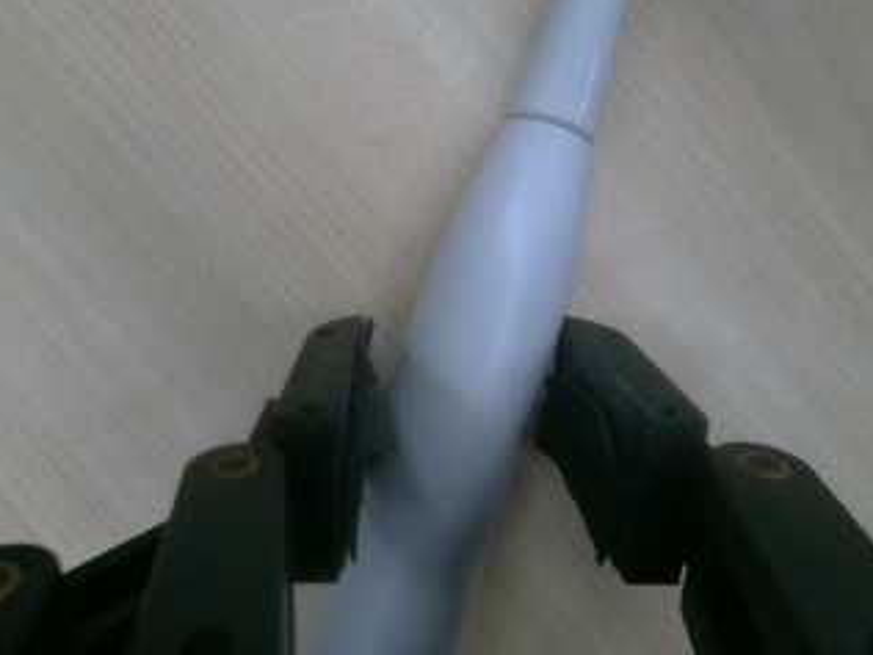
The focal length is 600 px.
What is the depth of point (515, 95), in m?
0.11
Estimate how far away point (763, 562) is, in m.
0.05
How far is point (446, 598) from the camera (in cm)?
8.5
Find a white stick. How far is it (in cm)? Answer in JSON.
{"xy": [490, 310], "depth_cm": 8.6}
